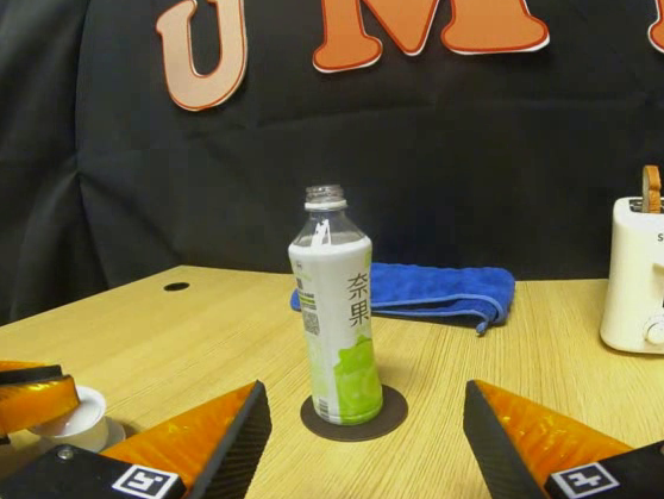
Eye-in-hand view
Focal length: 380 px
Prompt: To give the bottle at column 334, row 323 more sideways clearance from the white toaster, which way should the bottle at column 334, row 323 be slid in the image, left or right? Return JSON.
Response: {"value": "left"}

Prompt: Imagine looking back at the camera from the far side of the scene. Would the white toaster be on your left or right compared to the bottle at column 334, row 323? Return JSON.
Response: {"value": "left"}

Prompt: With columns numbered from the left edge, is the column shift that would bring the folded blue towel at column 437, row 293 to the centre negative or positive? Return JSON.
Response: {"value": "negative"}

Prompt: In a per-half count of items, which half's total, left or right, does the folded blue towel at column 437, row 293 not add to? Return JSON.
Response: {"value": "left"}

